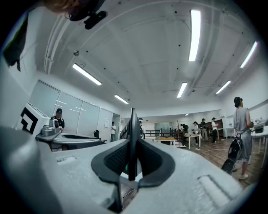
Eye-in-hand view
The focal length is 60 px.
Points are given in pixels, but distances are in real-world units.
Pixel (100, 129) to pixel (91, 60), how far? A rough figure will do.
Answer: 3.5 metres
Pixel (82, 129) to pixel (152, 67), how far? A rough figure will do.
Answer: 4.2 metres
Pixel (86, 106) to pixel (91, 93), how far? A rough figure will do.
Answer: 0.8 metres
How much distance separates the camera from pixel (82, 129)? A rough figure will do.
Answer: 2.3 metres
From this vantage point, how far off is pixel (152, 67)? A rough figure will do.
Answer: 2.4 metres
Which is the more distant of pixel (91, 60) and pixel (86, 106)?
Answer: pixel (86, 106)
